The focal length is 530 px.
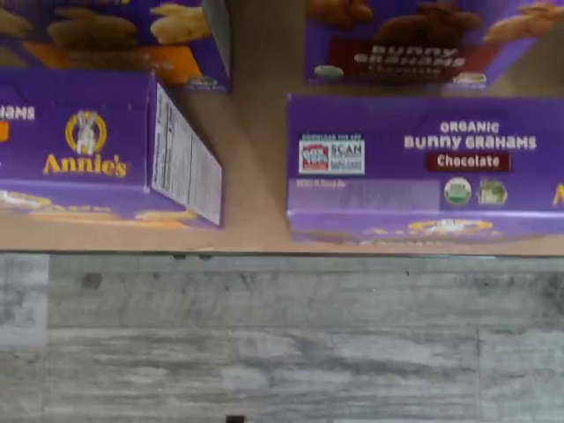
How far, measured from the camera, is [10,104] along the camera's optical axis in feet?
0.672

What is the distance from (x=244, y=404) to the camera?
45.6 cm

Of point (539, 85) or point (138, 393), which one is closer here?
point (539, 85)

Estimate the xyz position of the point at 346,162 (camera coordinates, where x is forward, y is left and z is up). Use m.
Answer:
(0.200, -0.022, 0.022)

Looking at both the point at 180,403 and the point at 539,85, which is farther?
the point at 180,403

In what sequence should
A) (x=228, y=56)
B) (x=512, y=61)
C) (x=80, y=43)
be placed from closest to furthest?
(x=80, y=43)
(x=512, y=61)
(x=228, y=56)

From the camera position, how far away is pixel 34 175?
204 millimetres

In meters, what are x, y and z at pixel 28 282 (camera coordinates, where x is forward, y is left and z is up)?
(0.468, 0.228, -0.054)

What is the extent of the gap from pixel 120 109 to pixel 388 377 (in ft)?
1.120

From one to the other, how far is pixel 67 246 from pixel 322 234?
0.699ft

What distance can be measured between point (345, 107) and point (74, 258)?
34.8 cm

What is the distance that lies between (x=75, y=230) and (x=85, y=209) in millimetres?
150

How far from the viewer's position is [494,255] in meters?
0.401

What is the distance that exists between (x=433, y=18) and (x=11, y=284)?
0.402 m

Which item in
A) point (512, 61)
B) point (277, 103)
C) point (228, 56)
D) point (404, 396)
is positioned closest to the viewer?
point (512, 61)

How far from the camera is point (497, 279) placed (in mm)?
461

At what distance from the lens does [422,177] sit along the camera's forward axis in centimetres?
20.0

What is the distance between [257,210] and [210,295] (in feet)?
0.350

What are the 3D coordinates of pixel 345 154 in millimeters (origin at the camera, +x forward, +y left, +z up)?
(201, -21, 25)

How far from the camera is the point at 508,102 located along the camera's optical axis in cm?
20.2

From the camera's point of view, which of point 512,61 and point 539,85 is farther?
point 539,85

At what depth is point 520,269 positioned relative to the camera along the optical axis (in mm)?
461

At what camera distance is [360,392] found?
0.455 m
